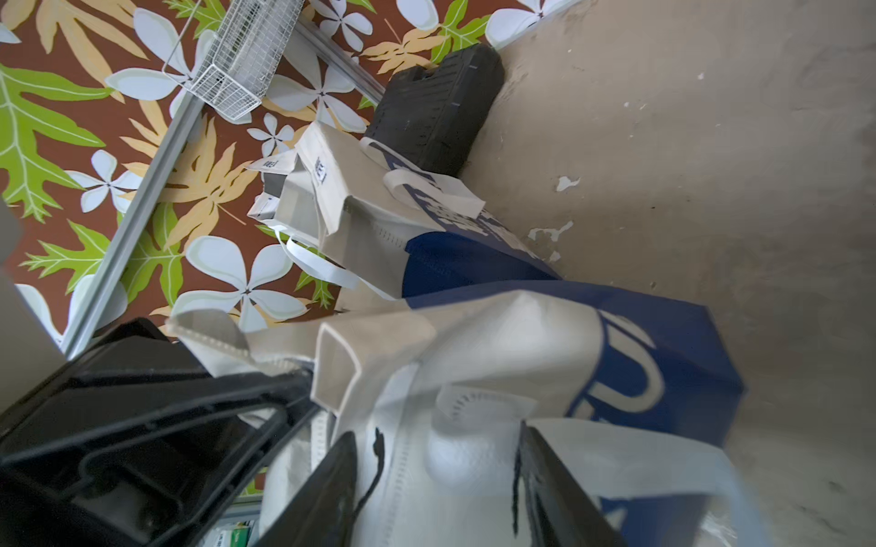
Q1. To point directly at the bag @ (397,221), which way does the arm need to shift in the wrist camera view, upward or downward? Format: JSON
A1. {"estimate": "up"}

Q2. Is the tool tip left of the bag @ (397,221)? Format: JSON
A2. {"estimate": false}

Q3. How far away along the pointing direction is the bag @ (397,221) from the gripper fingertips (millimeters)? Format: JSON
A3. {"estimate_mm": 172}

